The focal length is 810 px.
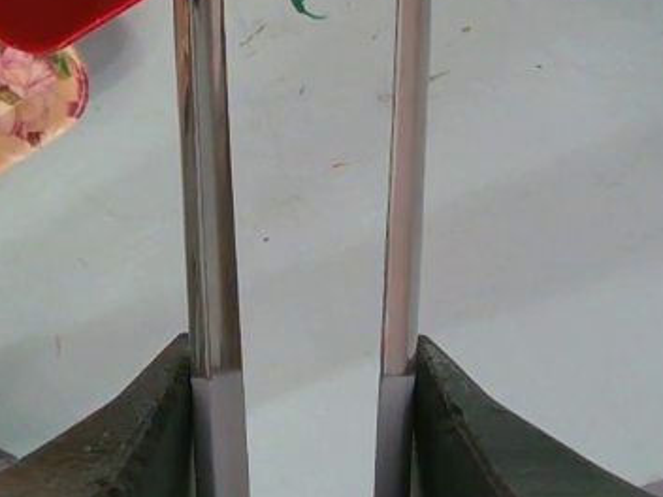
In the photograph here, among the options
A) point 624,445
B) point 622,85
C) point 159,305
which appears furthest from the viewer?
point 624,445

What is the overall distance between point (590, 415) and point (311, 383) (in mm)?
148

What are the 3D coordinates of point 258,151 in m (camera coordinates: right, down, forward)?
(-0.026, -0.034, 0.282)

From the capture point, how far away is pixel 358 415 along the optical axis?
0.401 metres

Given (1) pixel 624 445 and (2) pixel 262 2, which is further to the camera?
(1) pixel 624 445

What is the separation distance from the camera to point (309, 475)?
44.0 cm

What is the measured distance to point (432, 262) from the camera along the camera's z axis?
0.328 metres

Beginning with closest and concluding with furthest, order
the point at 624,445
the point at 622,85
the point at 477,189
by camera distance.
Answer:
the point at 622,85 → the point at 477,189 → the point at 624,445

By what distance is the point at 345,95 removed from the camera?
268 millimetres

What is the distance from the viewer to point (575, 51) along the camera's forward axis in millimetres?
263

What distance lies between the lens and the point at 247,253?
31.7cm

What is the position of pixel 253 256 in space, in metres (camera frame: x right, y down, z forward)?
(-0.031, 0.003, 0.318)

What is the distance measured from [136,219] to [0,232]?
0.052m

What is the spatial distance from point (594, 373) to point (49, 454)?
0.340 m

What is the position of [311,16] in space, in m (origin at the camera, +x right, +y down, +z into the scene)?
(-0.006, -0.071, 0.247)

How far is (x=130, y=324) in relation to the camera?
0.342 m

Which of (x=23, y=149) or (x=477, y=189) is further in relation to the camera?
(x=477, y=189)

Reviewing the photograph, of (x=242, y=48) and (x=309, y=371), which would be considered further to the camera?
(x=309, y=371)

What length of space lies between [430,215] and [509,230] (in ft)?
0.110

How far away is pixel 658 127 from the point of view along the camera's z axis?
0.288 meters

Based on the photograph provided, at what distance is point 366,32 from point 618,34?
81 millimetres

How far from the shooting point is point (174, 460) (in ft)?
0.354

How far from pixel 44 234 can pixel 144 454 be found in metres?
0.229
